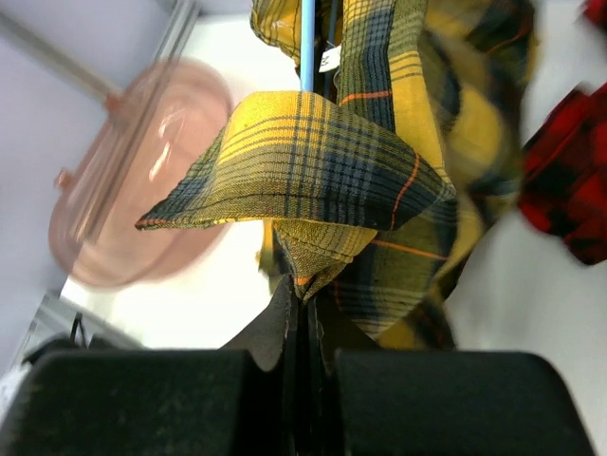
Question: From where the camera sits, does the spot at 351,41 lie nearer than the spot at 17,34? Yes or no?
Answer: yes

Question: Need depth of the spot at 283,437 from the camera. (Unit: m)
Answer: Around 0.067 m.

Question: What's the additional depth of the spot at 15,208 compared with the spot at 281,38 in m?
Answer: Just about 0.526 m.

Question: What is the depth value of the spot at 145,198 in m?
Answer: Close to 0.760 m.

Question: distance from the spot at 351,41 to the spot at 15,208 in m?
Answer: roughly 0.796 m

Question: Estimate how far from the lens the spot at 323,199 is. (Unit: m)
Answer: Roughly 0.102 m.

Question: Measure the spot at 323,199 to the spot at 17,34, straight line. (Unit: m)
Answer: ~0.763 m

